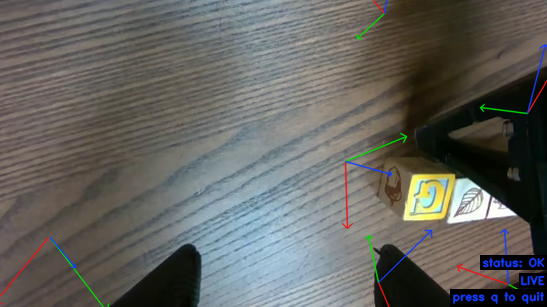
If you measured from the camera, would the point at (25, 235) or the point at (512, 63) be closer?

the point at (25, 235)

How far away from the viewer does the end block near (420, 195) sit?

19cm

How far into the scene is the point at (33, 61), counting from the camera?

15cm

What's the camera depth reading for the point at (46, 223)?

18cm

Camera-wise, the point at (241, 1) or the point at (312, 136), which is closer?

the point at (241, 1)

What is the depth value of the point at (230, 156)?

19cm

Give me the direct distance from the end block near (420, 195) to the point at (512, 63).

11cm

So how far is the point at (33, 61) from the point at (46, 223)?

8cm

